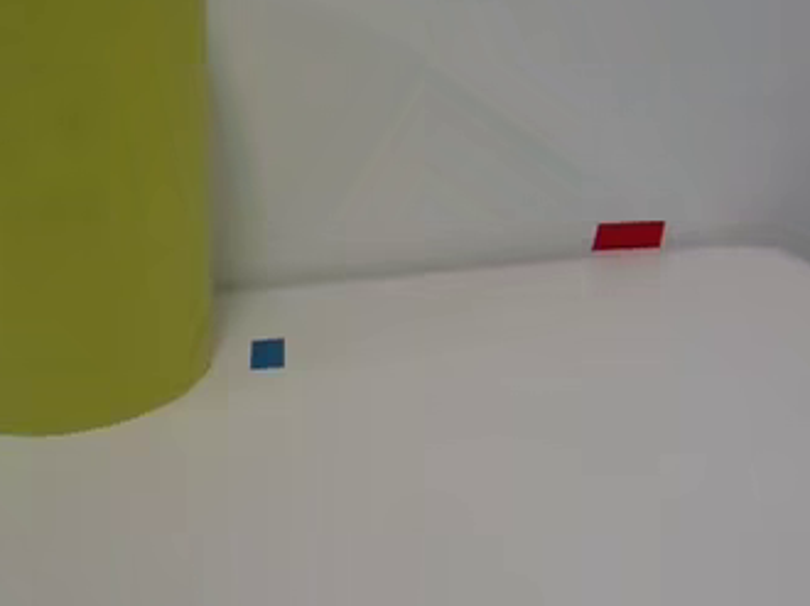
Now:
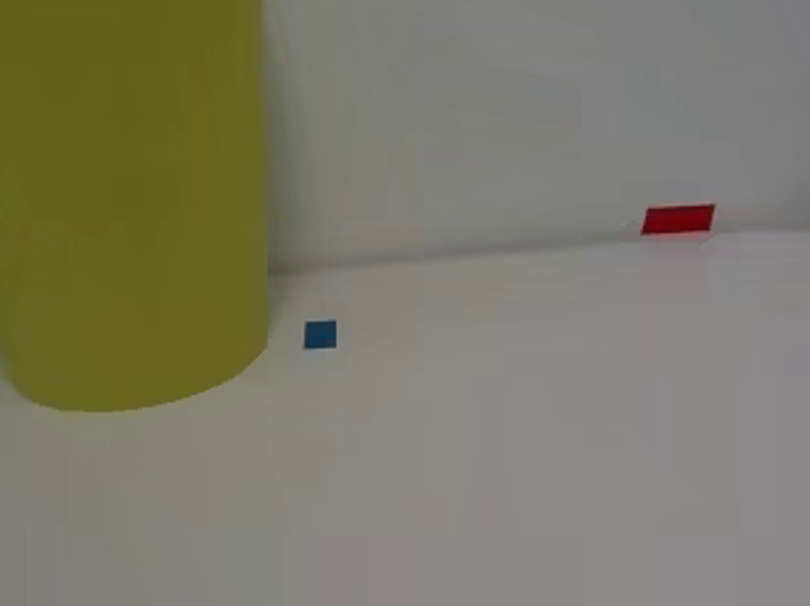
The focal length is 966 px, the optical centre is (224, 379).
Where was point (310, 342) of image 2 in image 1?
[257, 361]
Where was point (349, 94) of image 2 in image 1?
[297, 105]
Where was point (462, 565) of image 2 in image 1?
[421, 597]
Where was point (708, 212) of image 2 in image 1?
[658, 228]
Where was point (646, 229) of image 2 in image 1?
[597, 245]
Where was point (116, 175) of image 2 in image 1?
[55, 185]
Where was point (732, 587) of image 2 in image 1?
out of view
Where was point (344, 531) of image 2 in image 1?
[297, 561]
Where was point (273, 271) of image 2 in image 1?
[219, 286]
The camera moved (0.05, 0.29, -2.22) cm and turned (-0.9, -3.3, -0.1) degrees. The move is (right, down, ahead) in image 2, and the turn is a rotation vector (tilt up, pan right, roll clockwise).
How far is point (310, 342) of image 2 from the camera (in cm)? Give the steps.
Same point in image 1: (257, 361)
Lens distortion: small
Without the rotation = (257, 361) rotated by (0.9, 3.3, 0.1) degrees = (313, 346)
Parallax in y = 346 - 342 = 4 px, too small to triangulate
Depth by eye ≈ 56.3 cm
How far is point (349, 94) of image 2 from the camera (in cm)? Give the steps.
Same point in image 1: (297, 105)
Lens distortion: small
Without the rotation = (297, 105) rotated by (0.9, 3.3, 0.1) degrees = (354, 87)
Parallax in y = 87 - 94 = -7 px, too small to triangulate
Depth by eye ≈ 61.0 cm
